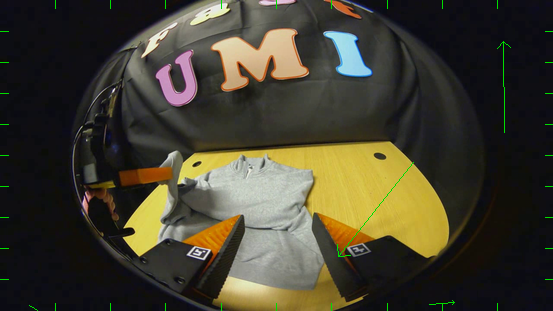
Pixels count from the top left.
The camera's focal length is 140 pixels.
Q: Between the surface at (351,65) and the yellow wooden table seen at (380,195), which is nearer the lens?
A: the yellow wooden table seen at (380,195)
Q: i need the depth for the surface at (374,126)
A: around 519 millimeters
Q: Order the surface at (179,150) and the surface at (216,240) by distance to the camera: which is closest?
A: the surface at (216,240)
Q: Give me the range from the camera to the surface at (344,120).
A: around 526 millimeters
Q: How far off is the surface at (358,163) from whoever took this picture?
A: around 461 millimeters
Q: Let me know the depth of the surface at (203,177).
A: around 505 millimeters
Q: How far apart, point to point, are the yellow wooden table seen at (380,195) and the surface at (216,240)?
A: around 410 millimeters
